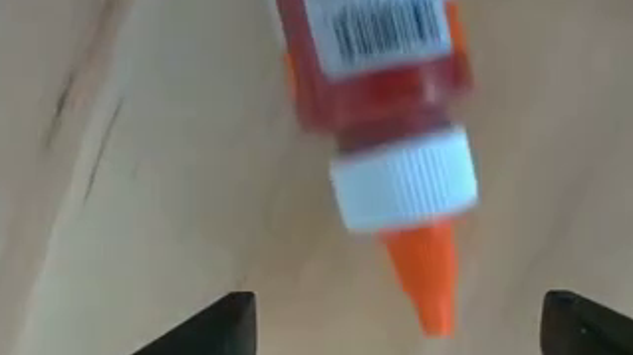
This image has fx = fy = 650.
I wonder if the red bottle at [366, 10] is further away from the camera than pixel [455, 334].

No.

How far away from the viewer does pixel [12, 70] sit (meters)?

0.154 m.

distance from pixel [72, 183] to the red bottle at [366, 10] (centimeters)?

8.4 cm.

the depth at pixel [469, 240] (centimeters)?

14.5 cm.

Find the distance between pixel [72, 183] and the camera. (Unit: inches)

6.1 in.

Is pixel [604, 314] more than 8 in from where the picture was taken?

No.

